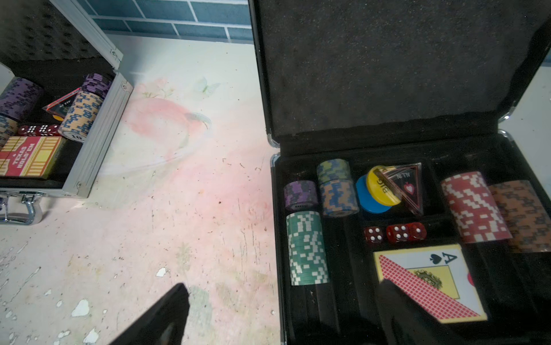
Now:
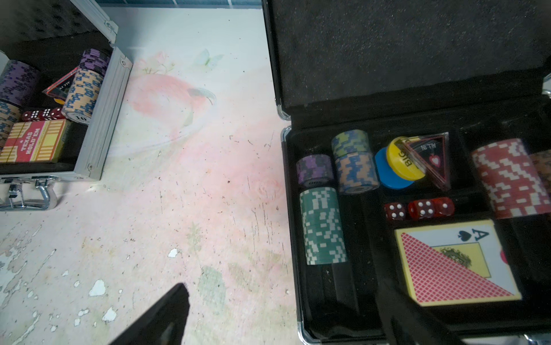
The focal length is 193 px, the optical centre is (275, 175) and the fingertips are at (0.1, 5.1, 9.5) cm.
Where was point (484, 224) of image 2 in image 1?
[453, 248]
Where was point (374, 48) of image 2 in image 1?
[353, 89]
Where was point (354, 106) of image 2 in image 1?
[337, 137]
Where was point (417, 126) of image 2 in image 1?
[393, 157]
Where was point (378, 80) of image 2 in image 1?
[357, 116]
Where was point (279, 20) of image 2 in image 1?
[270, 64]
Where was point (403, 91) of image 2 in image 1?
[380, 126]
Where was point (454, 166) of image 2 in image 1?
[426, 194]
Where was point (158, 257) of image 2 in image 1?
[146, 276]
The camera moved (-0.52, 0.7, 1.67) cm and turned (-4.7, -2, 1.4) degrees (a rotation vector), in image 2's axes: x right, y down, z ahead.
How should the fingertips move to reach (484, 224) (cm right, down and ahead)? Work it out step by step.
In image 1: (453, 248)
Lens distortion: small
With the camera's turn undone = (453, 248) rotated by (4.7, 2, -1.4) degrees = (462, 228)
Parallax in x = 462 − 484 = -22 px
Pixels from centre = 462 − 275 = 187 px
Depth = (focal length × move right − pixels from centre × move ahead) ÷ parallax = (193 × (-0.52) − 187 × 1.67) ÷ (-22) = (-100.36 − 312.29) ÷ (-22) = -412.65 ÷ (-22) = 18.8 cm
Right of the camera ≈ 20.4 cm
Down from the camera ≈ 4.4 cm
Offset = (right, down, depth) − fingertips = (20.4, 4.4, 18.8) − (0.1, 5.1, 9.5) = (20.3, -0.7, 9.3) cm
Is that point where the fingertips would close? no
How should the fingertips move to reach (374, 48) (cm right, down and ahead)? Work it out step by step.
In image 1: (353, 89)
Lens distortion: small, but non-square pixels can throw off triangulation
Estimated depth ≈ 19.9 cm
Right of the camera ≈ 10.2 cm
Down from the camera ≈ -12.2 cm
Offset = (right, down, depth) − fingertips = (10.2, -12.2, 19.9) − (0.1, 5.1, 9.5) = (10.1, -17.3, 10.4) cm
Is that point where the fingertips would close? no
